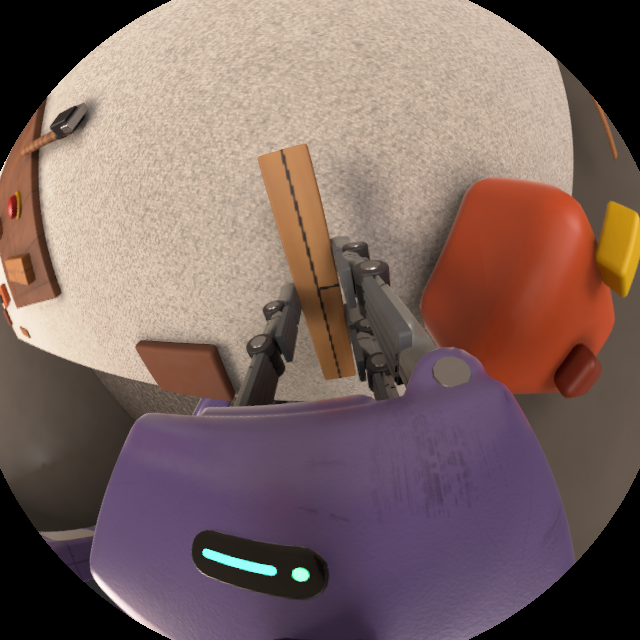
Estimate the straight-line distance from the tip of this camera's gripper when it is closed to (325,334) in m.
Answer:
0.04

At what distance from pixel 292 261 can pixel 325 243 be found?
2.6cm

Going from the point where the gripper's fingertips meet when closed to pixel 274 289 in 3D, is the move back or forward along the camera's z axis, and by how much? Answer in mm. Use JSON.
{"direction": "forward", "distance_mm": 75}

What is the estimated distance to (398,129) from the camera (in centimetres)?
12.8

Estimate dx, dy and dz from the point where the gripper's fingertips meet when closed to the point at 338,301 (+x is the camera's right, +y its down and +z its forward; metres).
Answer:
(0.014, -0.001, 0.011)

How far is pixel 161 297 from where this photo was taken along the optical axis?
0.22 metres

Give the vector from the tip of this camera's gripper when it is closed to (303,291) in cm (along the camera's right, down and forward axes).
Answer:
(-1.2, -0.8, 0.6)

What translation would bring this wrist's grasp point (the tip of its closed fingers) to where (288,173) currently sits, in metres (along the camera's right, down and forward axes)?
(-0.019, -0.076, -0.039)

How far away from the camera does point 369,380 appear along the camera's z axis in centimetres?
11.5

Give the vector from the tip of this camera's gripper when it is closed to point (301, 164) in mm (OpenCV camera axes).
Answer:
(-11, -81, -42)

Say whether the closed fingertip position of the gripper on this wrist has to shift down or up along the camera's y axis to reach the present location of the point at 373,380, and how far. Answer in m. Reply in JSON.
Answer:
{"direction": "down", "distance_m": 0.044}

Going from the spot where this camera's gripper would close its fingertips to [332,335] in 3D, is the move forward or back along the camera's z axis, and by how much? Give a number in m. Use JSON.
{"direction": "forward", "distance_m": 0.029}

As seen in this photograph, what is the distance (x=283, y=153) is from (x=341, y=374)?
190mm

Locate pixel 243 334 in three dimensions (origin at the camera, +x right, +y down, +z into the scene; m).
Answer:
(-0.096, 0.018, 0.256)

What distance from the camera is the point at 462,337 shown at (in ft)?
0.43

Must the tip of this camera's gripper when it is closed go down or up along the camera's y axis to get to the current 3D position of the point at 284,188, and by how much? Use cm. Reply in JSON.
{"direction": "up", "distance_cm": 6.8}

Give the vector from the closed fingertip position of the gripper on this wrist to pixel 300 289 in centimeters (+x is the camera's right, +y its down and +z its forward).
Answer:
(-1.4, -0.9, 0.5)

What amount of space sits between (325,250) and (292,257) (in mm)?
23

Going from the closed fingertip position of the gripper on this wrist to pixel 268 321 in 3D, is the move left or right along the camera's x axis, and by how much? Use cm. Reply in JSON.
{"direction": "left", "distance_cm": 3.2}

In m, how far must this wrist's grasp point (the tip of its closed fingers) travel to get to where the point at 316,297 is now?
0.01
